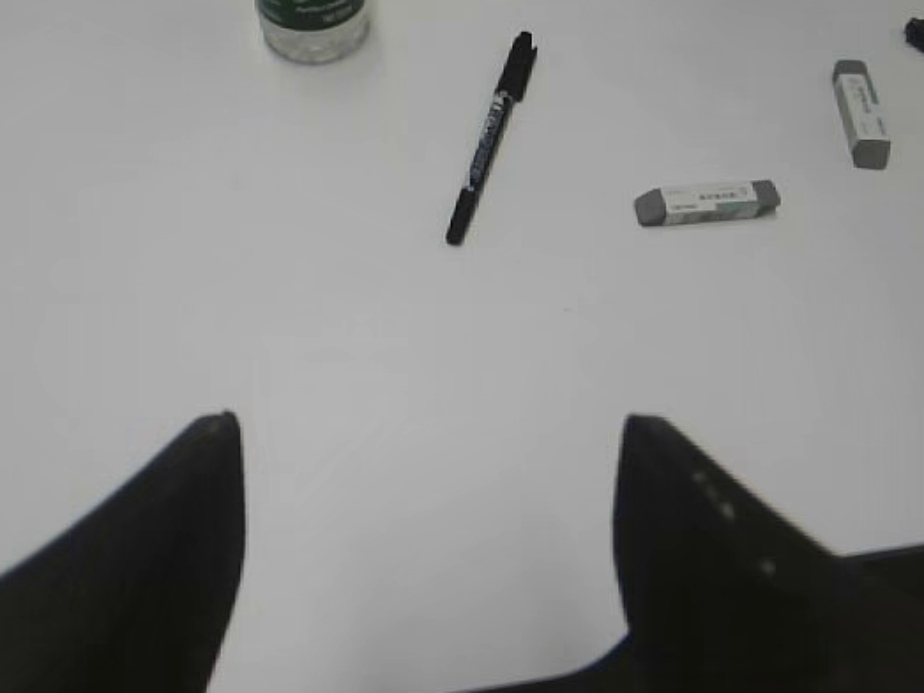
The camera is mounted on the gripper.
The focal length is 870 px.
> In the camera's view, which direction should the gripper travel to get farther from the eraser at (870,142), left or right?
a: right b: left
b: left
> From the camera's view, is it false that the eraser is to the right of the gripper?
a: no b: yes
a: no
